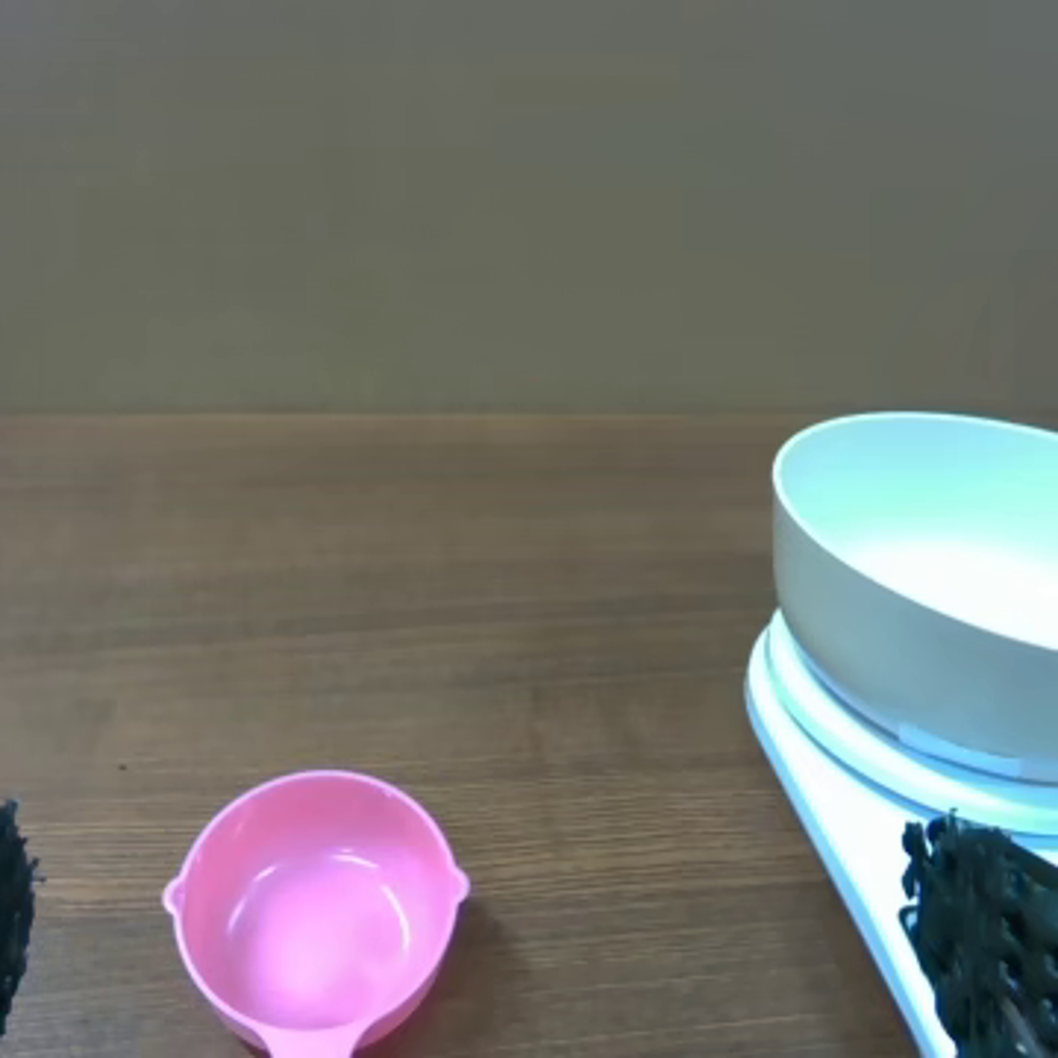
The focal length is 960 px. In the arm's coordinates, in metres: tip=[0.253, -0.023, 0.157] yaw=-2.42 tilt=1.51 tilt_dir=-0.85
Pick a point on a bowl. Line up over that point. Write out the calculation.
Bowl: at (1053, 612)
Going straight down, the gripper lands: below the image
Error right in the image ≈ 0.224 m
Error up in the image ≈ 0.239 m
Image right, in the arm's axes = (cos(yaw), sin(yaw)) = (cos(-2.42), sin(-2.42)) = (-0.751, -0.661)
Image up, in the arm's axes = (-sin(yaw), cos(yaw)) = (0.661, -0.751)
Move = error right * image right + error up * image up = 0.224 * (-0.751, -0.661) + 0.239 * (0.661, -0.751) = (-0.010, -0.328) m
Goal = tip + move = (0.253, -0.023) + (-0.010, -0.328) = (0.243, -0.351) m
Length of the move = sqrt((-0.010)^2 + (-0.328)^2) = 0.328 m
Lined up to begin with (within 0.02 m)? 0.328 >= 0.02, so no
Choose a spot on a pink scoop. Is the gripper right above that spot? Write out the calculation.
Pink scoop: at (312, 897)
Going straight down, the gripper lands: below the image
Error right in the image ≈ -0.047 m
Error up in the image ≈ 0.127 m
Image right, in the arm's axes = (cos(yaw), sin(yaw)) = (cos(-2.42), sin(-2.42)) = (-0.751, -0.661)
Image up, in the arm's axes = (-sin(yaw), cos(yaw)) = (0.661, -0.751)
Move = error right * image right + error up * image up = -0.047 * (-0.751, -0.661) + 0.127 * (0.661, -0.751) = (0.119, -0.064) m
Goal = tip + move = (0.253, -0.023) + (0.119, -0.064) = (0.372, -0.087) m
Length of the move = sqrt(0.119^2 + (-0.064)^2) = 0.135 m
Lined up (within 0.02 m)? 0.135 >= 0.02, so no
